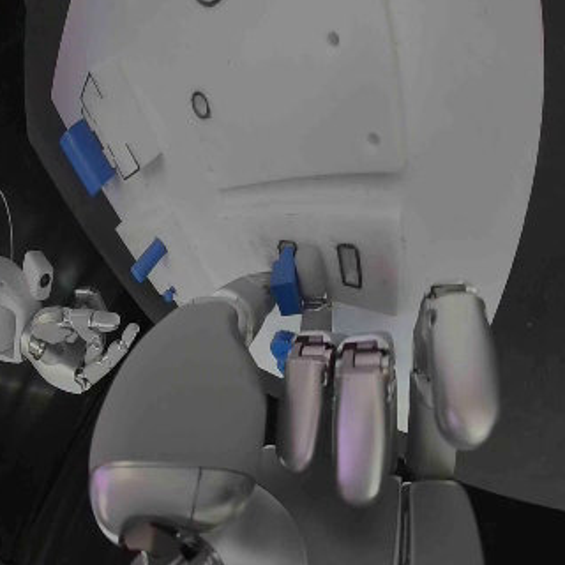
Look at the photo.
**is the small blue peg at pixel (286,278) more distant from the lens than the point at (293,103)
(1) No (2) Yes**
(2)

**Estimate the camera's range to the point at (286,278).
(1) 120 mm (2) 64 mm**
(1)

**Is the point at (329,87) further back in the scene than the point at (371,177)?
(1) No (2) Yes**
(1)

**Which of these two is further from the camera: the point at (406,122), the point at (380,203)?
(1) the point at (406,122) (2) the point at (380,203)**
(2)

